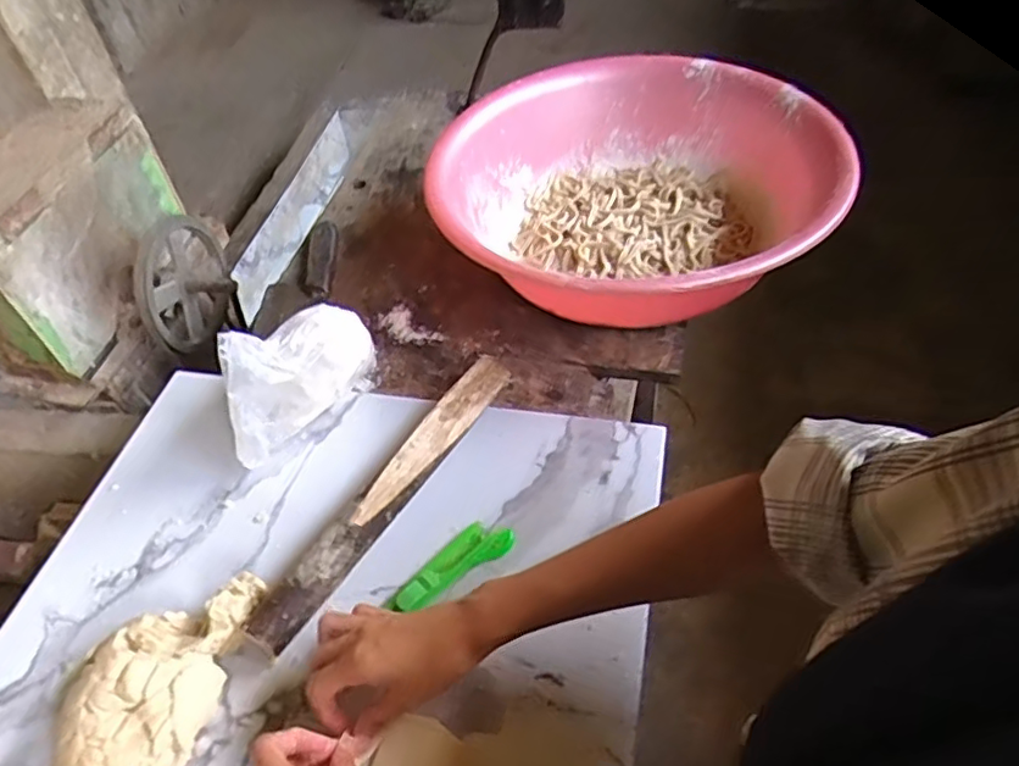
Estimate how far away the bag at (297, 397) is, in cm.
62.6
